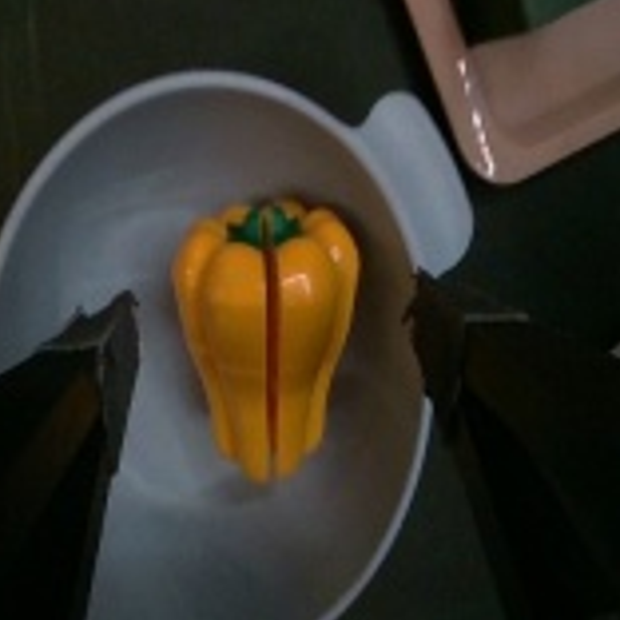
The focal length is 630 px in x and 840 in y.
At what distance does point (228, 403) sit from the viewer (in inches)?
7.27

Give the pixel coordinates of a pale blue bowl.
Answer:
[29,252]

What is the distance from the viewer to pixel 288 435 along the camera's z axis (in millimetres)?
187

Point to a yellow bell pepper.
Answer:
(272,379)

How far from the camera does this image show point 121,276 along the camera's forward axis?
20.0cm

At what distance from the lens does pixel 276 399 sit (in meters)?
0.181

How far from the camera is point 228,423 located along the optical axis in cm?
18.8

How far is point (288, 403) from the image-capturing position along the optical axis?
18.3cm
